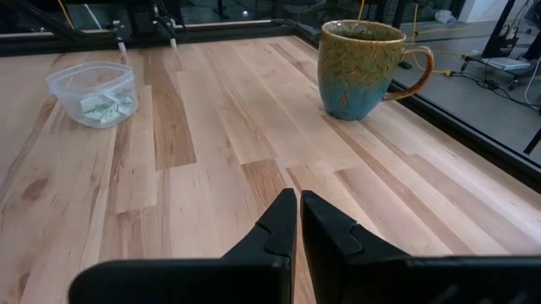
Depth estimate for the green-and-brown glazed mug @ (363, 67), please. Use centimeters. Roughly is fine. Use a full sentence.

The camera is separated from the green-and-brown glazed mug @ (363, 67) by 32 centimeters.

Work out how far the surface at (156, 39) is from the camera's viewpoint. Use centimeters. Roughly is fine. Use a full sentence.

The range from the camera to the surface at (156, 39) is 61 centimeters.

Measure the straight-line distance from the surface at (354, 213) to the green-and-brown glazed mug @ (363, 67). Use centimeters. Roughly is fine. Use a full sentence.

Measured in 3D, the distance from the surface at (354, 213) to the green-and-brown glazed mug @ (363, 67) is 17 centimeters.

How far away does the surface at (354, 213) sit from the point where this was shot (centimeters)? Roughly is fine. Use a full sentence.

In camera coordinates, the surface at (354, 213) has a depth of 25 centimeters.

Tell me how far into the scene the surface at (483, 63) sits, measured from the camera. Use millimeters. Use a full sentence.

In this image, the depth of the surface at (483, 63) is roughly 2833 millimeters.

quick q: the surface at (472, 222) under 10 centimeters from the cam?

no

